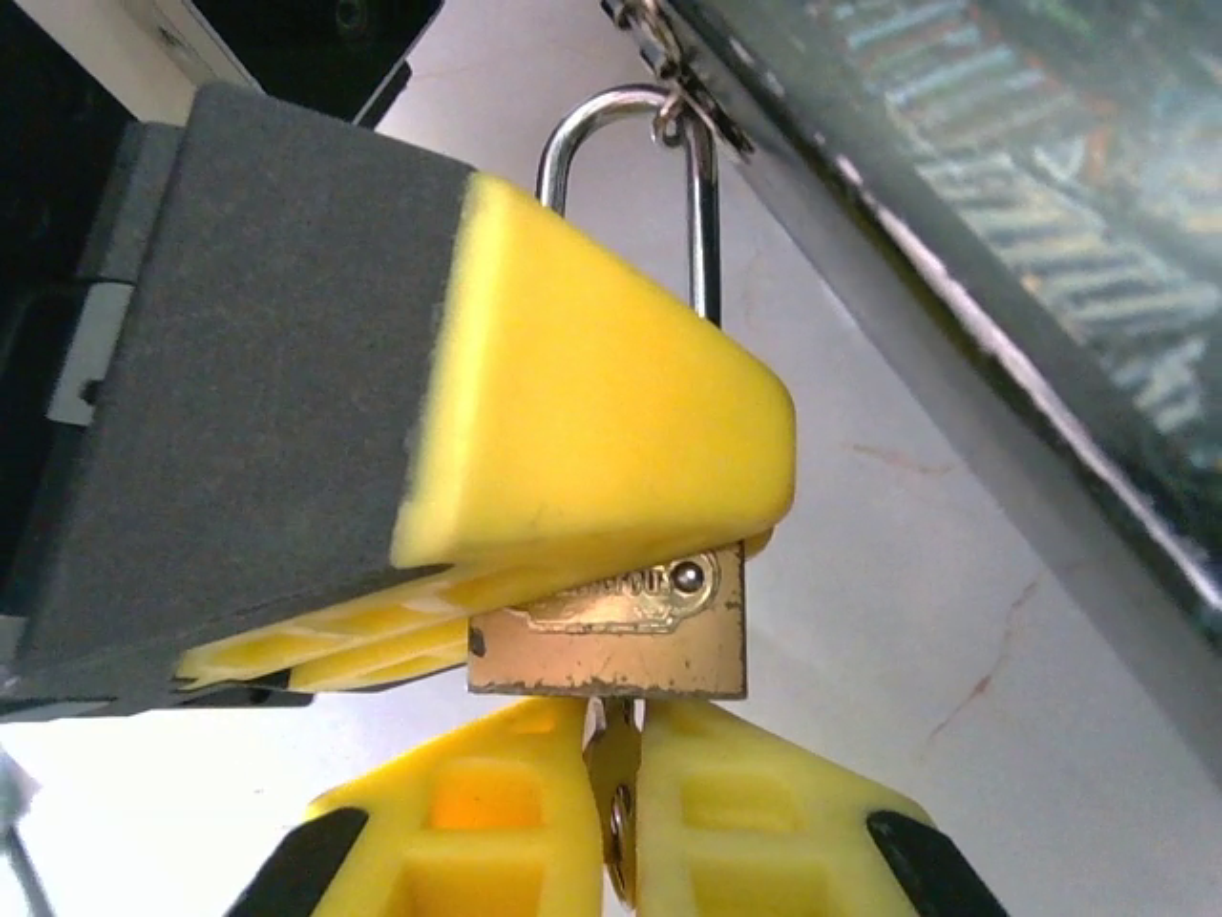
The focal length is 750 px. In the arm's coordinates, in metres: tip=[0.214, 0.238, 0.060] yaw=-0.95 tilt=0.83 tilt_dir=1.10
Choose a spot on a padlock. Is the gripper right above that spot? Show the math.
Padlock: pixel (611, 648)
Where the gripper would land: (735, 702)
Error right in the picture ≈ 0.009 m (measured parallel to the ground, though from here the point appears left of the landing spot)
Error up in the picture ≈ 0.009 m
Picture right, in the arm's axes = (cos(yaw), sin(yaw)) = (cos(-0.95), sin(-0.95)) = (0.582, -0.813)
Picture up, in the arm's axes = (-sin(yaw), cos(yaw)) = (0.813, 0.582)
Move = error right × picture right + error up × picture up = 0.009 × (0.582, -0.813) + 0.009 × (0.813, 0.582) = (0.013, -0.002) m
New position = tip + move = (0.214, 0.238) + (0.013, -0.002) = (0.227, 0.236) m
Length of the move = √(0.013² + (-0.002)²) = 0.013 m
Lined up (within 0.02 m)? 0.013 < 0.02, so yes
